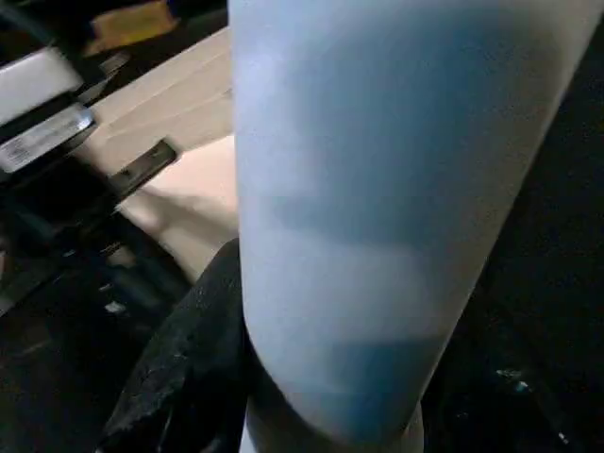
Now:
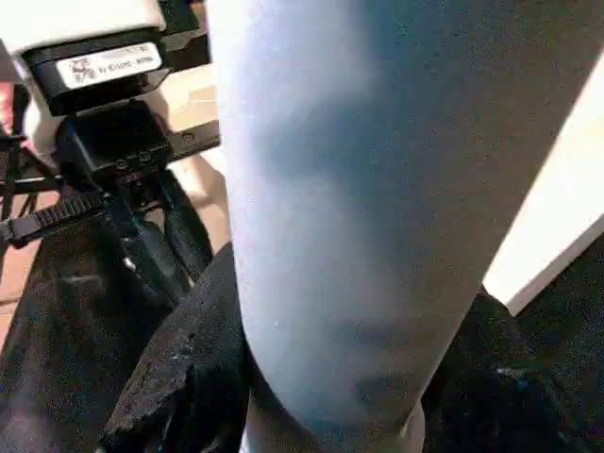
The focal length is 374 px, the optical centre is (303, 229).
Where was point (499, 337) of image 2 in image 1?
on the gripper
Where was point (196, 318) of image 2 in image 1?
on the gripper
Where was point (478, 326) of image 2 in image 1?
on the gripper
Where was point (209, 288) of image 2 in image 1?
on the gripper
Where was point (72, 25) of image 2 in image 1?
out of view
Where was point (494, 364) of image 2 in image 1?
on the gripper
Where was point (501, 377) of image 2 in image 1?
on the gripper
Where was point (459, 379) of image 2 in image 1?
on the gripper
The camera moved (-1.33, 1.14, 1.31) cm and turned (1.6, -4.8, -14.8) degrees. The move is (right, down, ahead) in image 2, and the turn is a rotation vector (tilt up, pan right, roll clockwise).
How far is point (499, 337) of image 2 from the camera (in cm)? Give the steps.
In image 1: it moves with the camera, so can't triangulate
Depth by eye ≈ 7.0 cm
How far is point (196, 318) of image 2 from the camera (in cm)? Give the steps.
In image 1: it moves with the camera, so can't triangulate
Depth by eye ≈ 7.2 cm
